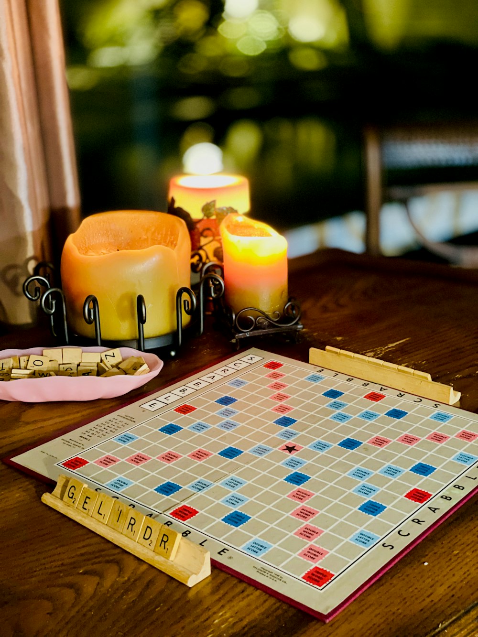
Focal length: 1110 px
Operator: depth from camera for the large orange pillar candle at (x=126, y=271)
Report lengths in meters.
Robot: 1.27 metres
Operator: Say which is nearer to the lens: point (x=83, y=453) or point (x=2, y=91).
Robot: Point (x=83, y=453)
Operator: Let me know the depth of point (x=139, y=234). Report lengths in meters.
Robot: 1.41 metres
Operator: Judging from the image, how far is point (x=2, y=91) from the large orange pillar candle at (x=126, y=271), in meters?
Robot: 0.32 metres
